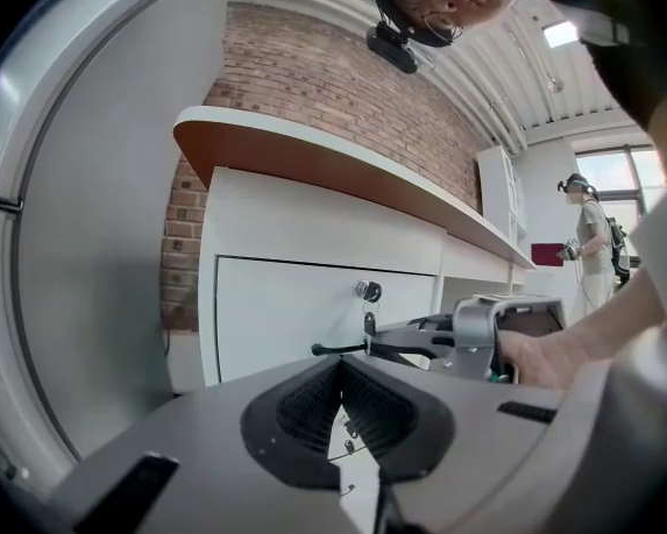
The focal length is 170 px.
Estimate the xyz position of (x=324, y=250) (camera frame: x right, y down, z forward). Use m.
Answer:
(-0.009, -0.016, 0.173)

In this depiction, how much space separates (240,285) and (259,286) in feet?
0.055

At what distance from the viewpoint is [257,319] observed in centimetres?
15.4

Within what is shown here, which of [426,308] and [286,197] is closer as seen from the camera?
[286,197]

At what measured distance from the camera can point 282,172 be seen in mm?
142

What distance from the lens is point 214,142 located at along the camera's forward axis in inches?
3.75

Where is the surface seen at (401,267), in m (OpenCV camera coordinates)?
(0.087, 0.000, 0.218)

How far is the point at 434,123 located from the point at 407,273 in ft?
5.232

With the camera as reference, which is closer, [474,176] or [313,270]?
[313,270]

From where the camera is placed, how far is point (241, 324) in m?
0.148

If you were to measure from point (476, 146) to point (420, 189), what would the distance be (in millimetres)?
2342

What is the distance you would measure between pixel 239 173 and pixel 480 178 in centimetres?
218.9

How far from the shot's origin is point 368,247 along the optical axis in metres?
0.194

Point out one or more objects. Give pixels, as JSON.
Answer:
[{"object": "person", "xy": [594, 235]}]

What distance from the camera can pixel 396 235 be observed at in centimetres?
21.0

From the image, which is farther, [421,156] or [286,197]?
[421,156]

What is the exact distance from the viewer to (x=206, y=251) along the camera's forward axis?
0.129m

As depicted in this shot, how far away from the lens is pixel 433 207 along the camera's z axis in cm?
18.4
